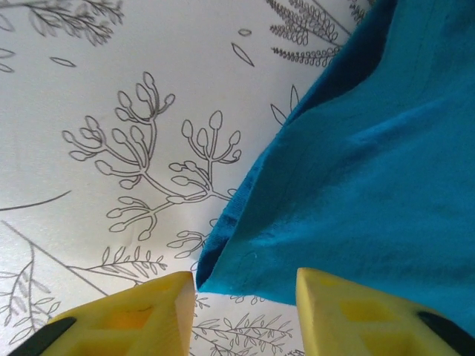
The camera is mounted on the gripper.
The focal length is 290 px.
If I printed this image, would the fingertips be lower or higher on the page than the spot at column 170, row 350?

higher

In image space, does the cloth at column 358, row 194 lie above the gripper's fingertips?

yes

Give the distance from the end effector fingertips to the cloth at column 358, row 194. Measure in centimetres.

5.4

